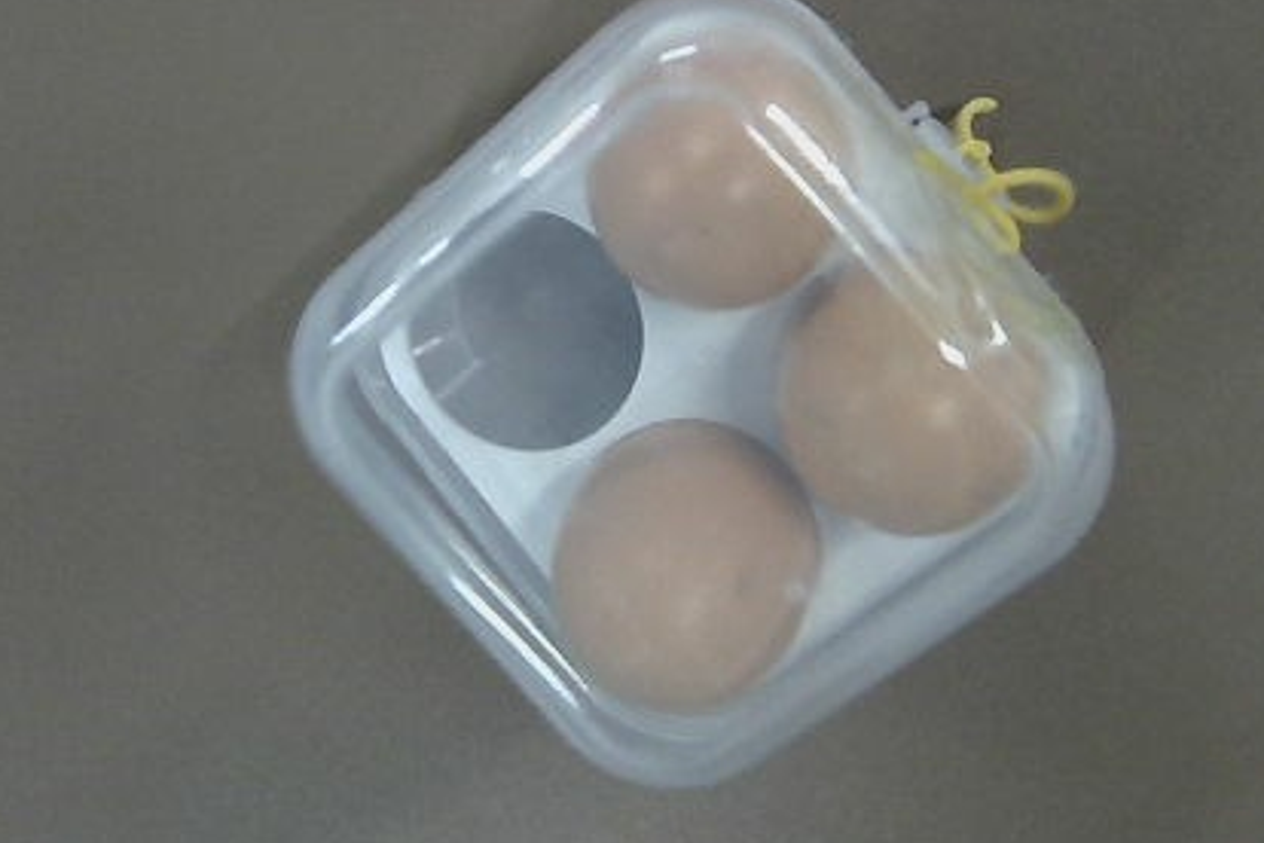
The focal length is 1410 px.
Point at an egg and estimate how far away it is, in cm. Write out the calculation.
Pixel: (685, 566)
Opposite edges: (620, 695), (748, 438)
Span in pixels = sqrt((748 - 620)**2 + (695 - 438)**2) = 287 px
True span ~ 4.5 cm
Depth = focal length * true span / span in pixels = 1410 * 4.5 / 287 = 22.1 cm
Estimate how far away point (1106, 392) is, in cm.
24.7
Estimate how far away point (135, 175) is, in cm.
29.4
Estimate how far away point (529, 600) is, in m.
0.235
